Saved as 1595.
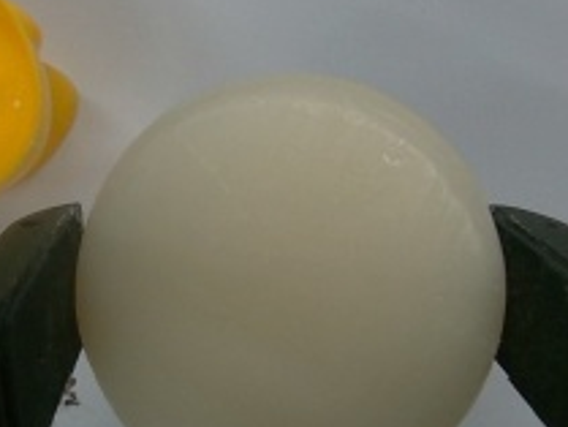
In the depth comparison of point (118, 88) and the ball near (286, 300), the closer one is the ball near (286, 300).
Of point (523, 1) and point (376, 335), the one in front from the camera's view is point (376, 335).
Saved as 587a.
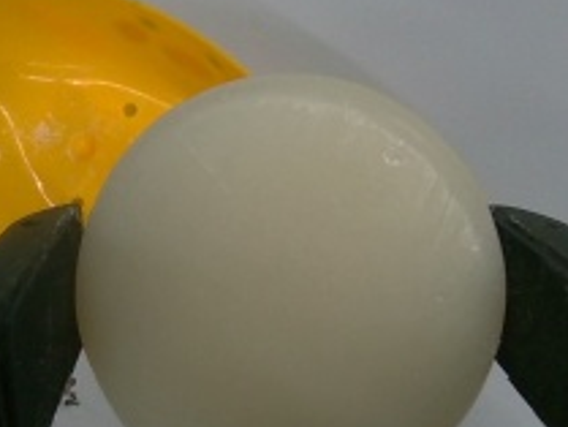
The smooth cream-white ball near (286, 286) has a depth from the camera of 3.3 inches.
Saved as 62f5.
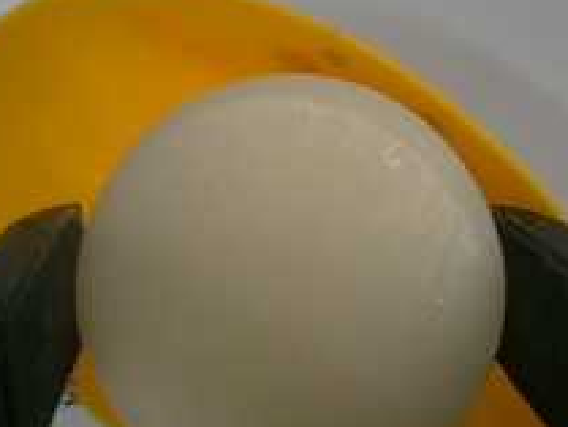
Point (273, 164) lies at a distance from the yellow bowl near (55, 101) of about 2.2 inches.
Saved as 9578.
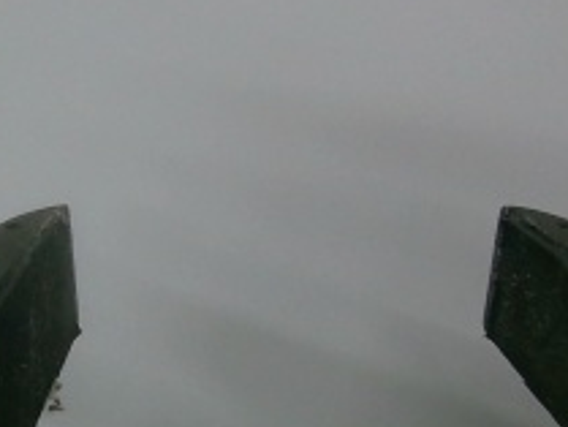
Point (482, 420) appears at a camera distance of 4.5 inches.
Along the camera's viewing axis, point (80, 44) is 7.0 inches out.
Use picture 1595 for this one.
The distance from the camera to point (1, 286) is 2.7 inches.
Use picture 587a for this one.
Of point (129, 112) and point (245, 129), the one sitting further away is point (129, 112).
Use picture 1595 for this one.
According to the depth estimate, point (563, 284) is 3.1 inches from the camera.
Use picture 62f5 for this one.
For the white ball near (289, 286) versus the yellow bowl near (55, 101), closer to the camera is the white ball.
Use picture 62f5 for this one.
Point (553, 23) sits 5.9 inches from the camera.
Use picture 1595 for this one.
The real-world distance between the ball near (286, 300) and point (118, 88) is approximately 5.0 inches.
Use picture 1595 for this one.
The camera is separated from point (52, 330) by 3.1 inches.
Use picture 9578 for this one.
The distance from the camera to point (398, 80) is 6.3 inches.
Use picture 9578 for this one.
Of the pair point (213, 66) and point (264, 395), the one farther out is point (213, 66).
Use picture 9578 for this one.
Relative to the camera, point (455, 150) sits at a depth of 5.8 inches.
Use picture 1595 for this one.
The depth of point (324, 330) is 3.3 inches.
